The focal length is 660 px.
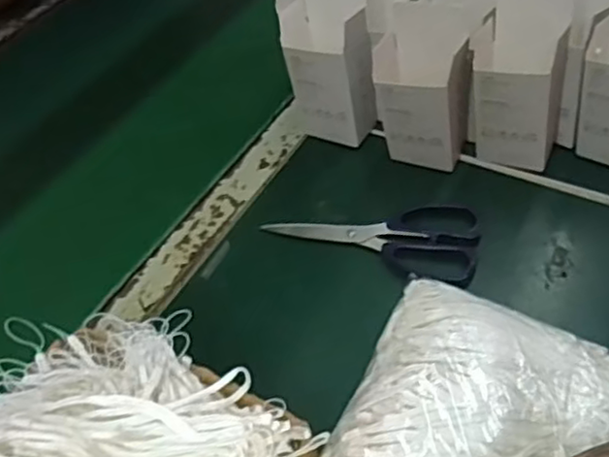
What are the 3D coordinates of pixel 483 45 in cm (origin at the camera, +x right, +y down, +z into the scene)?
(15.1, -15.4, 53.8)

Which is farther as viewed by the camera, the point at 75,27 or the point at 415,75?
the point at 75,27

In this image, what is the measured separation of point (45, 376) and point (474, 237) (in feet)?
1.074

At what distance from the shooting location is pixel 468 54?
520 millimetres

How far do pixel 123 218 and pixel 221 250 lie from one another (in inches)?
6.93

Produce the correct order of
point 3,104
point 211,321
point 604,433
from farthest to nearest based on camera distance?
1. point 3,104
2. point 211,321
3. point 604,433

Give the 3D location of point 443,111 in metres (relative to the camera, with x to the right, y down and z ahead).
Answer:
(0.116, -0.097, 0.536)

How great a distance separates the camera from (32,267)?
26.40 inches

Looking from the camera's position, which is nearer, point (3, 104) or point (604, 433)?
point (604, 433)

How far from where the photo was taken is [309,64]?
0.581m

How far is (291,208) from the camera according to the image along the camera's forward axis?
1.969 feet

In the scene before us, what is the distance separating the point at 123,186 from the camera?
72.0 cm

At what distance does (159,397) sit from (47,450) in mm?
67

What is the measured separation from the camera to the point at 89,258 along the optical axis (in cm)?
69.0

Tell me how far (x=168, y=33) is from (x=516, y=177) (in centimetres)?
47.3

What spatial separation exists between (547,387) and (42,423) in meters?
0.301

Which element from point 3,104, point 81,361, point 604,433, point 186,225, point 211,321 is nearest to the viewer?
point 604,433

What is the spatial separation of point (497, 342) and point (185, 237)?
0.954 ft

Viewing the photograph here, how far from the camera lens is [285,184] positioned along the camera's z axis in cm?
61.9

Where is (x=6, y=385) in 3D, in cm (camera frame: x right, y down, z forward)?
(-18.7, 9.9, 45.0)

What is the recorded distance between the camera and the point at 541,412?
0.405 metres

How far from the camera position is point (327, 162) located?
2.060 ft

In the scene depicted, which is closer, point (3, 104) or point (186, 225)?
point (186, 225)
